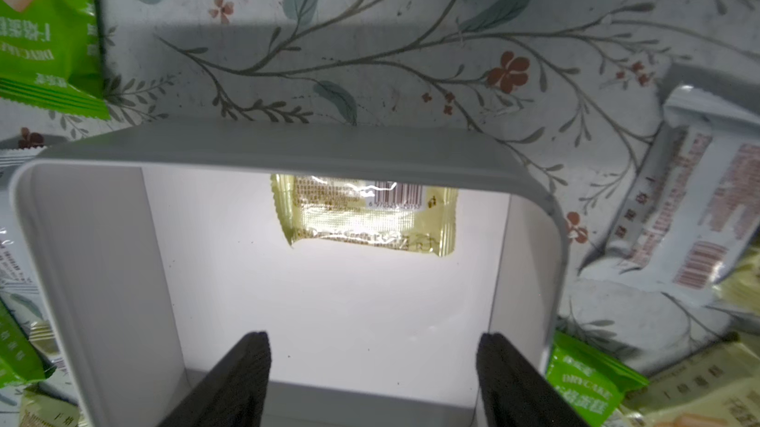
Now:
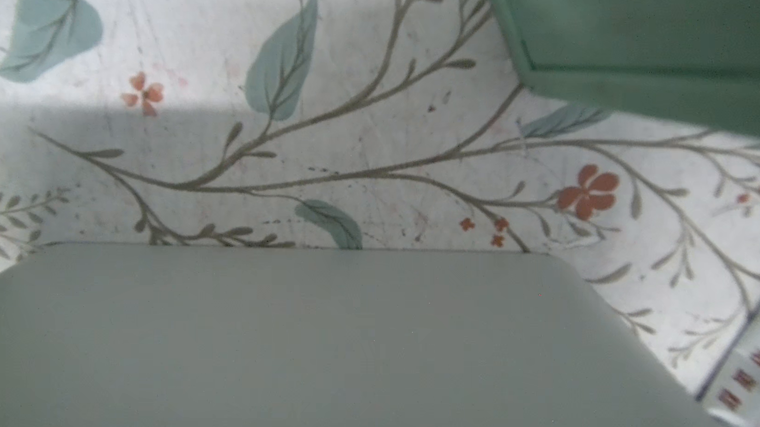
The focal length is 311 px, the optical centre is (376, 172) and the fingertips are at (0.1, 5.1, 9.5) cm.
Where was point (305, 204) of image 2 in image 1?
[319, 83]
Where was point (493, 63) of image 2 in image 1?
out of view
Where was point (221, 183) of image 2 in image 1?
[267, 69]
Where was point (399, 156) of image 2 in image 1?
[379, 48]
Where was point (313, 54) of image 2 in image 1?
out of view
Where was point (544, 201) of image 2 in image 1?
[478, 79]
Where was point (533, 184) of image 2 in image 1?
[470, 66]
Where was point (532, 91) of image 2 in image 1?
out of view
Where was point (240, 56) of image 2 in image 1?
out of view
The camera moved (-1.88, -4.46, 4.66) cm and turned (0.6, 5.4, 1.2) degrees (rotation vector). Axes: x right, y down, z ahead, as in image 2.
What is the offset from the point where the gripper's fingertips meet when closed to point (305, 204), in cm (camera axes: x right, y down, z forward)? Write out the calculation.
Same point in image 1: (319, 83)
Lens distortion: small, but non-square pixels can throw off triangulation
Estimated depth ≈ 9.4 cm
Right of the camera = (x − centre x) × depth / focal length = (305 − 376) × 9.4 / 311 = -2.1 cm
Down from the camera = (y − centre y) × depth / focal length = (204 − 172) × 9.4 / 311 = 1.0 cm
Offset = (right, down, depth) − fingertips = (-2.1, 1.0, 9.4) − (0.1, 5.1, 9.5) = (-2.2, -4.1, -0.1) cm
Between the fingers? no
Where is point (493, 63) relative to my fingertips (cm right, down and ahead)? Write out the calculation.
Same point in image 1: out of view, so can't triangulate
Estimated depth ≈ 8.1 cm
Right of the camera ≈ 3.1 cm
Down from the camera ≈ -2.6 cm
Offset = (right, down, depth) − fingertips = (3.1, -2.6, 8.1) − (0.1, 5.1, 9.5) = (3.0, -7.7, -1.4) cm
Between the fingers? no
